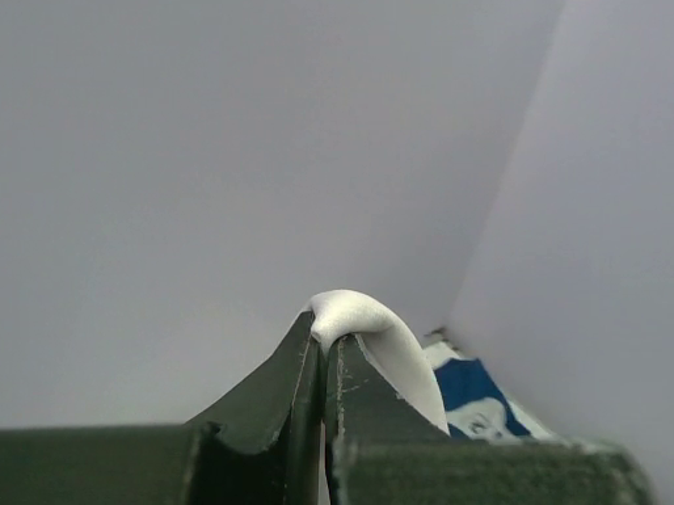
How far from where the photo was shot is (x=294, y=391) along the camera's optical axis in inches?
3.50

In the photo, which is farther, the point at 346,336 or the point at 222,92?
the point at 222,92

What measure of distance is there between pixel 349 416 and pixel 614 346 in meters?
0.891

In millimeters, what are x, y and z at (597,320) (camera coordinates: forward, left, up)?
(845, -439, -115)

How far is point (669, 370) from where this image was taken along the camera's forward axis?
76.9 centimetres

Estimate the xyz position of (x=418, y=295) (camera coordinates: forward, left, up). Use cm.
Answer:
(97.3, -15.6, -8.2)

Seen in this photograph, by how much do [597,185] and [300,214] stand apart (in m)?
0.494

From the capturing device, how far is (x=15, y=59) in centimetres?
40.8

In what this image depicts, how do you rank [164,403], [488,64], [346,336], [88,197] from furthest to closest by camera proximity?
1. [488,64]
2. [164,403]
3. [88,197]
4. [346,336]

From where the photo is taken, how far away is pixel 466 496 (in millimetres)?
31

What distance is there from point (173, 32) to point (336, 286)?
447 mm

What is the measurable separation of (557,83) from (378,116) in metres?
0.369

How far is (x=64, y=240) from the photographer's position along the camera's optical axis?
507 millimetres

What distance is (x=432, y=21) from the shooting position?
649 millimetres

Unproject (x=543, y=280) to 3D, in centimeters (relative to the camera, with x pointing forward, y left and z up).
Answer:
(91.4, -37.5, -5.0)

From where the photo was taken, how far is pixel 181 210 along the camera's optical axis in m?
0.567

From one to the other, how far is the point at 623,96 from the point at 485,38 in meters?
0.237

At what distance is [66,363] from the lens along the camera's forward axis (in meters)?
0.579

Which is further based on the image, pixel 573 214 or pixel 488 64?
pixel 573 214

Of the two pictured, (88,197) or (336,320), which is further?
(88,197)

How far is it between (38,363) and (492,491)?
0.630 meters

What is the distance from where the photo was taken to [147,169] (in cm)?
52.1

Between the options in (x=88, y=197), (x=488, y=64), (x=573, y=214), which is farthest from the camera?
(x=573, y=214)
